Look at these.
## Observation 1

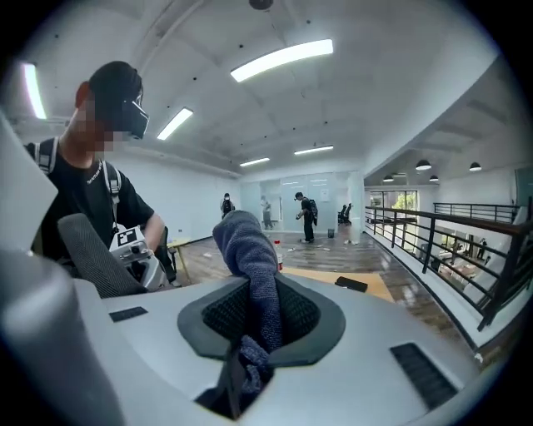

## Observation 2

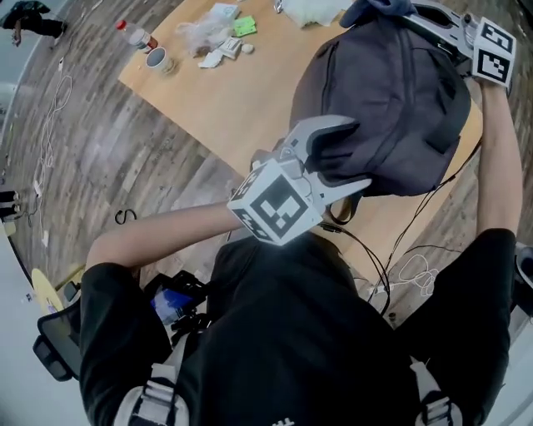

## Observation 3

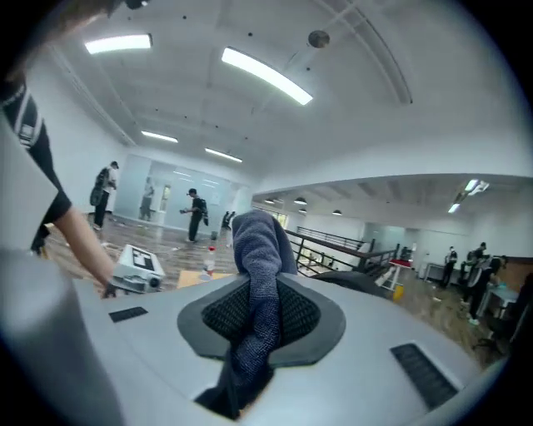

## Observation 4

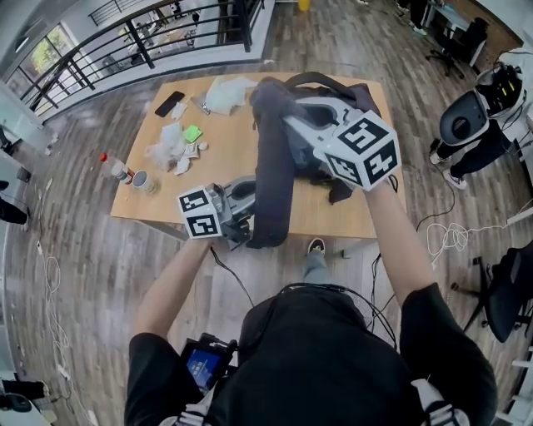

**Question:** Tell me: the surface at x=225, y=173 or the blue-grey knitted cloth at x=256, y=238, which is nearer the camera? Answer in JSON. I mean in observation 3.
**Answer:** {"value": "blue-grey knitted cloth at x=256, y=238"}

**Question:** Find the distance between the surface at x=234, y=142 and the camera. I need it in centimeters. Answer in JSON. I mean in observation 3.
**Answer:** {"value_cm": 423}

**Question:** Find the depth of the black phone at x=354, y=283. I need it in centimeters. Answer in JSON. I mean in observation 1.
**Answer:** {"value_cm": 53}

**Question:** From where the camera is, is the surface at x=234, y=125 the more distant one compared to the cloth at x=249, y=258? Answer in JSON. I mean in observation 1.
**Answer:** {"value": true}

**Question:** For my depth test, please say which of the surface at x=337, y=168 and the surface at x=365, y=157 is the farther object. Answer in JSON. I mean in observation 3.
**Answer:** {"value": "surface at x=337, y=168"}

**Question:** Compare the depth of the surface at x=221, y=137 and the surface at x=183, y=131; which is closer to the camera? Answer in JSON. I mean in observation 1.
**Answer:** {"value": "surface at x=183, y=131"}

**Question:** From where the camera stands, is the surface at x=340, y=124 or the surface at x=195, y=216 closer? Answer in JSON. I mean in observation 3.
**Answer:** {"value": "surface at x=340, y=124"}

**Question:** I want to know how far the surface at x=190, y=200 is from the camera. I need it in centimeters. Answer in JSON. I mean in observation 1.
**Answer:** {"value_cm": 431}

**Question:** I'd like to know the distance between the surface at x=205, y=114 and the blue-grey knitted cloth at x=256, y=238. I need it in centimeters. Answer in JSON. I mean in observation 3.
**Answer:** {"value_cm": 436}

